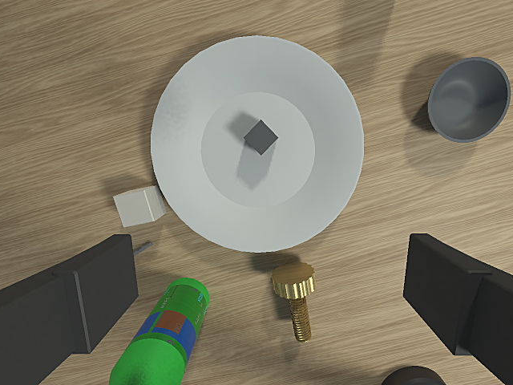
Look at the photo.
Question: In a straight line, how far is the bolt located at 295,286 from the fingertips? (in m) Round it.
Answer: 0.17 metres.

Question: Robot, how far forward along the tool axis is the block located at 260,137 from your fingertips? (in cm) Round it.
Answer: 16 centimetres.

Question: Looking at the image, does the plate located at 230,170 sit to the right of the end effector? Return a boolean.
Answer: False

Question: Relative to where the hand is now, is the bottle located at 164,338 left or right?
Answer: Left.

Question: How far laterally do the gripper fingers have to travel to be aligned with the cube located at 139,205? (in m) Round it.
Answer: Left 0.13 metres.

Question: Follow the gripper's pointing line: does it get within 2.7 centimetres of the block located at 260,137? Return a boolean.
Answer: False

